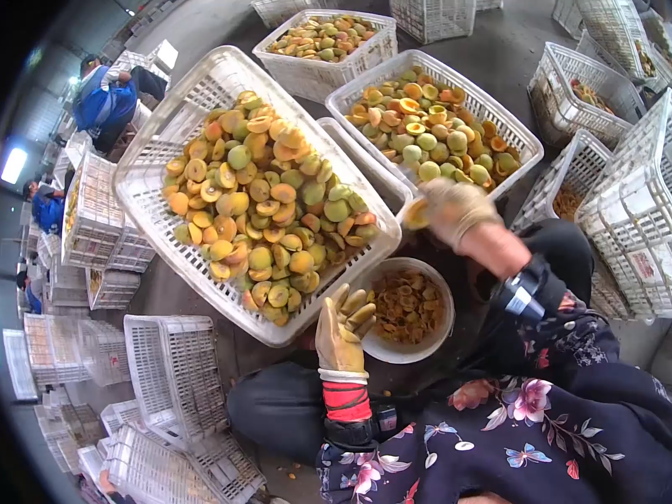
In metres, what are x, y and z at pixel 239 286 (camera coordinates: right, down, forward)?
(-0.210, 0.072, 0.526)

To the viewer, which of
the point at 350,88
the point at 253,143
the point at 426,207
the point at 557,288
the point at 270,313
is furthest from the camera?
the point at 350,88

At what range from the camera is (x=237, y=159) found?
45.9 centimetres

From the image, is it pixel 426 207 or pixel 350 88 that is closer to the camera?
pixel 426 207

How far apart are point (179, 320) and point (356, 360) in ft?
2.578

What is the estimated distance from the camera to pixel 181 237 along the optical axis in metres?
0.473

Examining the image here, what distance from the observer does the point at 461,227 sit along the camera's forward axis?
288mm

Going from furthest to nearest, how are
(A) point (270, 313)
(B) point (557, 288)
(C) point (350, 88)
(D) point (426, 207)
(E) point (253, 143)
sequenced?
(C) point (350, 88) > (A) point (270, 313) > (E) point (253, 143) > (D) point (426, 207) > (B) point (557, 288)

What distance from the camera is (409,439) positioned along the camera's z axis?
0.272 meters

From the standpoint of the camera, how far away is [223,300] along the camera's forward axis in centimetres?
47.1

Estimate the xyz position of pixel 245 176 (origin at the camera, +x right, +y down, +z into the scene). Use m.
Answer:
(-0.184, -0.151, 0.482)

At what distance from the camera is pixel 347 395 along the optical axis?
33.5 cm

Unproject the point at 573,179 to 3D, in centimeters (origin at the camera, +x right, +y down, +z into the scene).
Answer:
(79.5, -26.5, 57.0)

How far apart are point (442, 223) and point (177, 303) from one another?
4.033 ft

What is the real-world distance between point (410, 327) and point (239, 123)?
0.672 metres

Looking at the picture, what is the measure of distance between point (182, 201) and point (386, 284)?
0.583 meters

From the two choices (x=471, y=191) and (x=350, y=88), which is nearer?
(x=471, y=191)

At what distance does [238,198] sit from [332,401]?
1.355 ft

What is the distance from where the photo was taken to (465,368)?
373mm

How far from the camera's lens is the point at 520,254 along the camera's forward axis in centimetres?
25.8

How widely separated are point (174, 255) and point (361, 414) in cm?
43.5

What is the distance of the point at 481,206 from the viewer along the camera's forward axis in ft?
0.923
